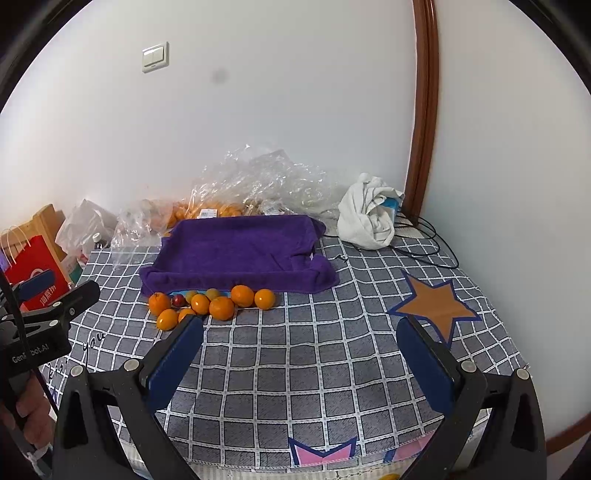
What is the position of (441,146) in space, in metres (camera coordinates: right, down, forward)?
(0.418, -0.308, 0.525)

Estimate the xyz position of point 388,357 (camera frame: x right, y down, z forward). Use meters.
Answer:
(0.125, 0.149, 0.277)

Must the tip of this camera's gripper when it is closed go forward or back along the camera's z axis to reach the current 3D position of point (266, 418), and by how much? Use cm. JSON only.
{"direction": "forward", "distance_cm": 8.9}

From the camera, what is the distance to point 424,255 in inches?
18.97

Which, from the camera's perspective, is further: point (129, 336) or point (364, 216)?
point (364, 216)

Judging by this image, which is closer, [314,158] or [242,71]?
[242,71]

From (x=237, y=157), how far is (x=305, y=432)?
25.50 inches

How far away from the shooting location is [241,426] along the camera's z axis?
0.678 feet

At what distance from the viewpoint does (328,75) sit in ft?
1.605

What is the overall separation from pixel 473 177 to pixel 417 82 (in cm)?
35.4

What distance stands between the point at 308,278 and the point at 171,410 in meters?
0.303

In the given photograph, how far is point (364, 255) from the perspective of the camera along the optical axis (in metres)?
0.482

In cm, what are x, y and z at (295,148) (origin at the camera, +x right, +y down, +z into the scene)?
(-1.2, -29.3, 61.0)

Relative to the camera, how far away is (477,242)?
43.7 centimetres

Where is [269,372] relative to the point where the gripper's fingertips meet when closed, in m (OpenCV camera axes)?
(-0.041, 0.125, 0.142)

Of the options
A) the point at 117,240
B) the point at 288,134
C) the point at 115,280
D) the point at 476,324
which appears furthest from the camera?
the point at 288,134

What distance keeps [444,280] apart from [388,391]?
288mm

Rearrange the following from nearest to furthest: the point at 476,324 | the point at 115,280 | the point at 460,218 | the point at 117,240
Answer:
1. the point at 476,324
2. the point at 115,280
3. the point at 117,240
4. the point at 460,218

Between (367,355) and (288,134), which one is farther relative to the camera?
(288,134)

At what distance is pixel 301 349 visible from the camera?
0.995 ft

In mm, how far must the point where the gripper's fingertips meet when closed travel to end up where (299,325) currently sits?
223

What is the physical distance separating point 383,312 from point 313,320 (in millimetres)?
117

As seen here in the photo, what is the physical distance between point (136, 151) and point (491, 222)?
99.6cm

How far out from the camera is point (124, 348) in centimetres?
26.7

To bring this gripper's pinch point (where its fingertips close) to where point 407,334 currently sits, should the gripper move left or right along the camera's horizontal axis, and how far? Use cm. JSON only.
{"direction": "right", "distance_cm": 5.1}

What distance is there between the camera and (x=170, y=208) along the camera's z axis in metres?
0.563

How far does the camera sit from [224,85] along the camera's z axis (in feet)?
1.553
